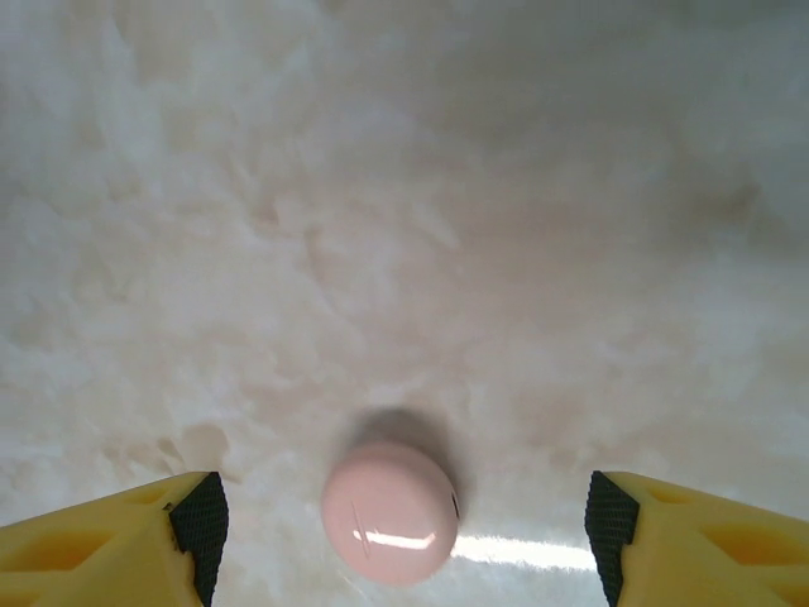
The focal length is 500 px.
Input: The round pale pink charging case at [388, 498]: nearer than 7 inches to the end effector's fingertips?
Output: Yes.
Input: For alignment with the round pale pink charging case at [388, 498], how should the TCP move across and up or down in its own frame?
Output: 0.2 inches to the left, then 2.2 inches down.
